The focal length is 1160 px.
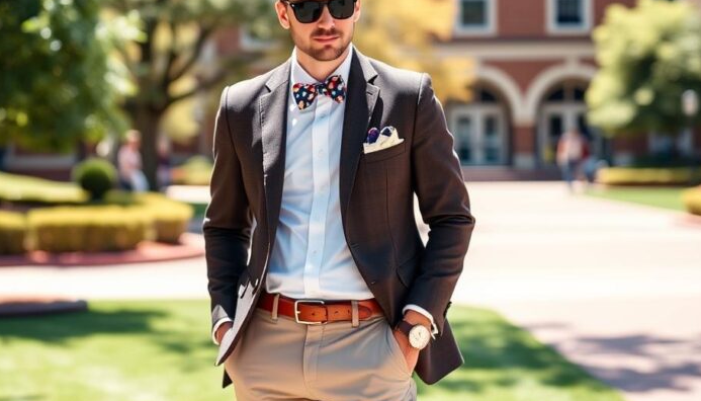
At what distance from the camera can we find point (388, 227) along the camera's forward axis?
3331 mm

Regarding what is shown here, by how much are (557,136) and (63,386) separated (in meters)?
42.0

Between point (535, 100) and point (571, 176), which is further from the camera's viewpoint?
point (535, 100)

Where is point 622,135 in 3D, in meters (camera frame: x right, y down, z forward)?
(9.95, -2.39, 42.61)

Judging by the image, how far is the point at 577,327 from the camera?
11.3 metres

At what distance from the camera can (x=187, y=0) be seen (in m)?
26.4

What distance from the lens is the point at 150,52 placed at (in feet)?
92.9

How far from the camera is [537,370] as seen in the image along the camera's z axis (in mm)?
9124

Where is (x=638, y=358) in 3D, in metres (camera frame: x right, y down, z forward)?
(2.37, 1.30, 9.52)

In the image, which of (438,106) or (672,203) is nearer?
(438,106)

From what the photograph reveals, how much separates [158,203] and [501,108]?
29898 millimetres

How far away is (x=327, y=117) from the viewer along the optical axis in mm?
3386

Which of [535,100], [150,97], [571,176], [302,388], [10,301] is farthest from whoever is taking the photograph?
[535,100]

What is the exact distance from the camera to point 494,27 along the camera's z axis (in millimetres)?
47731

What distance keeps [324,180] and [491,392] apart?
5.26 meters

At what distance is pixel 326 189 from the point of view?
334 cm

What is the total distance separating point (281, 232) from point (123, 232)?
51.4 feet

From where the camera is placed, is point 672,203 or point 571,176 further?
point 571,176

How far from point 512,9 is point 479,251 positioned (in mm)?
29878

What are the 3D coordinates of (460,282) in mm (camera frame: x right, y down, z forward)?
(1458, 1077, 15373)

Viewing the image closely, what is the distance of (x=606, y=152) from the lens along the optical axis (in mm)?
48197

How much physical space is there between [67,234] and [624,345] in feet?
35.0

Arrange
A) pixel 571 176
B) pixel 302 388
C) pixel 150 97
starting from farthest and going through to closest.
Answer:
pixel 571 176
pixel 150 97
pixel 302 388
